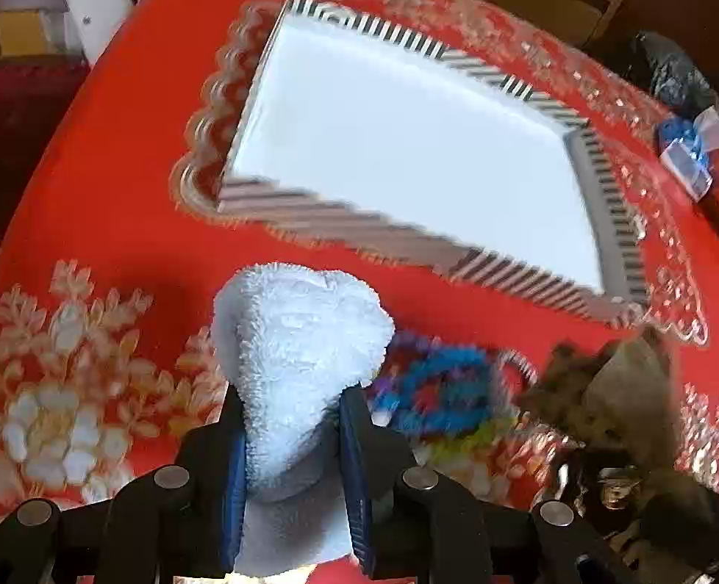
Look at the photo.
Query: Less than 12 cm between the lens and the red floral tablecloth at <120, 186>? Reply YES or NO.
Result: NO
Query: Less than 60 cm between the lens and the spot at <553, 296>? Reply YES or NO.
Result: YES
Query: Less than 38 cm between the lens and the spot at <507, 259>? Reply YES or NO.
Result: YES
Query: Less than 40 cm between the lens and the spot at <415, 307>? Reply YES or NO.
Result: YES
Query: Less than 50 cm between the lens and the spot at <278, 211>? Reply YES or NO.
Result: YES
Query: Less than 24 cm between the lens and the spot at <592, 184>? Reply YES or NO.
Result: NO
